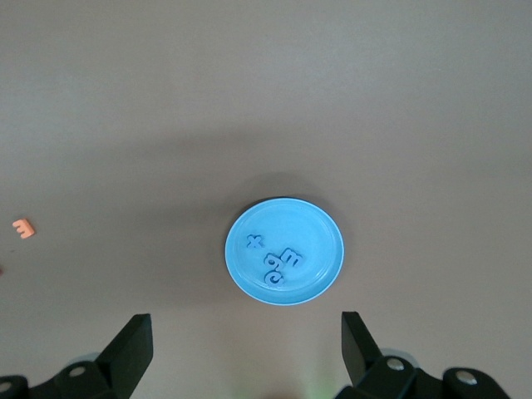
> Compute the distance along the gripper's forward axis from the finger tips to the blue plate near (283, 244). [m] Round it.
0.38m
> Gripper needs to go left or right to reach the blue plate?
right
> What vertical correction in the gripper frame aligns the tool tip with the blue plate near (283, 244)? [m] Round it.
down by 0.06m
